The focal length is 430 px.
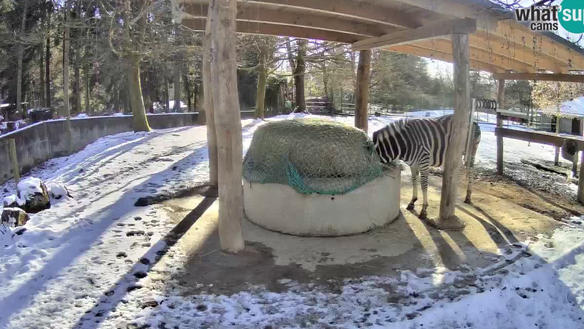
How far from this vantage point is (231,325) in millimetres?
3667

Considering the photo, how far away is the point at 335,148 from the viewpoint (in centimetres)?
601

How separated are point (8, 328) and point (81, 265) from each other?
49.3 inches

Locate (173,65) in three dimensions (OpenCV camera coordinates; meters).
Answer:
(-6.66, -5.53, 24.00)

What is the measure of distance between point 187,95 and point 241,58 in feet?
39.7

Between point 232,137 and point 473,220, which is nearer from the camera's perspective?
point 232,137

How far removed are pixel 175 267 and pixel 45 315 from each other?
141cm

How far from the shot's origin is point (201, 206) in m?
7.36

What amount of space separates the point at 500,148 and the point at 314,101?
25.3 meters

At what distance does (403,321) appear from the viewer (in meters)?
3.68

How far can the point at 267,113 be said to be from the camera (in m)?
28.9

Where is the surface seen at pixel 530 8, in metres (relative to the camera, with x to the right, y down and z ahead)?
(3.29, -2.15, 5.95)

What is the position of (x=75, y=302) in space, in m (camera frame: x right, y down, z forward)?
(-2.04, 1.30, 4.00)

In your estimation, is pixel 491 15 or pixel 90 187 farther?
pixel 90 187

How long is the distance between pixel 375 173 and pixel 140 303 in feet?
11.6

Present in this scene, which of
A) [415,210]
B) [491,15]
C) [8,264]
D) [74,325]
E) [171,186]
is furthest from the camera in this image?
[171,186]

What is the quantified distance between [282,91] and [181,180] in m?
22.4

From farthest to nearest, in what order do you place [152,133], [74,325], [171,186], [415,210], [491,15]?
[152,133] → [171,186] → [415,210] → [491,15] → [74,325]

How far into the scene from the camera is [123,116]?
1868cm

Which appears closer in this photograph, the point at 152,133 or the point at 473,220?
the point at 473,220

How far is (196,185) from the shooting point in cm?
891

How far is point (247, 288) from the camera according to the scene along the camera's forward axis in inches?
172

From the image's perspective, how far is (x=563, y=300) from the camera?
4.20m
